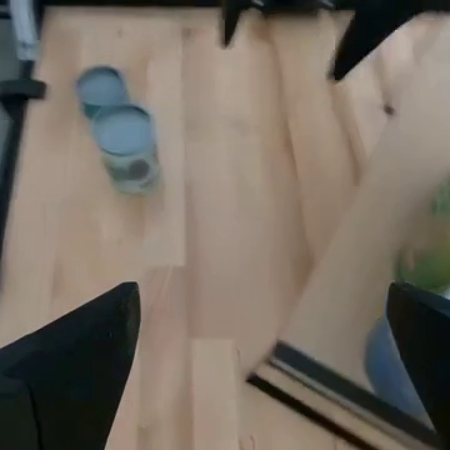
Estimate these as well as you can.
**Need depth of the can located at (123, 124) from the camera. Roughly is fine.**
around 42 cm

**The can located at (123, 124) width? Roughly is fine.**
around 5 cm

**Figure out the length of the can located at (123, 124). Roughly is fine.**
around 10 cm

